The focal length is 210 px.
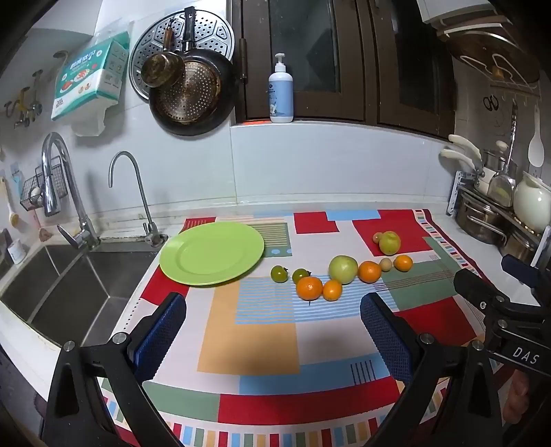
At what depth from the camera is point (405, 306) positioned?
285mm

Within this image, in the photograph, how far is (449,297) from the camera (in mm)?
277

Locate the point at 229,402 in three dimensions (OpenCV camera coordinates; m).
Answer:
(-0.050, 0.193, 0.180)

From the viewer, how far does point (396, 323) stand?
0.074m

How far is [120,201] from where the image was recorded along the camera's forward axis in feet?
1.791

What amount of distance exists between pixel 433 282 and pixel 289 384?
12.91 inches

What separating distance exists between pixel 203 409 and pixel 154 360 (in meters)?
0.183

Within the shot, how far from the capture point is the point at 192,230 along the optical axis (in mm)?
493

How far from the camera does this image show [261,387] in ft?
0.656

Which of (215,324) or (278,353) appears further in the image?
(215,324)

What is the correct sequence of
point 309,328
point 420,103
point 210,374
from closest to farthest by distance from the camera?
point 210,374
point 309,328
point 420,103

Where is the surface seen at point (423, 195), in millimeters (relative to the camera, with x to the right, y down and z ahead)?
(494, -127, 562)

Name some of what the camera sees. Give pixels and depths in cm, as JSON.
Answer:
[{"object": "green plate", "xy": [212, 253], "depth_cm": 43.4}]

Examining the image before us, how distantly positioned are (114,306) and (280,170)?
507 mm

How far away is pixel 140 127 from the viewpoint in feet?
1.439

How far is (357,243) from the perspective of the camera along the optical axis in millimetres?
451

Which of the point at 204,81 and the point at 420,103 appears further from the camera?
the point at 420,103

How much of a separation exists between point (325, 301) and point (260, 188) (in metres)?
0.347
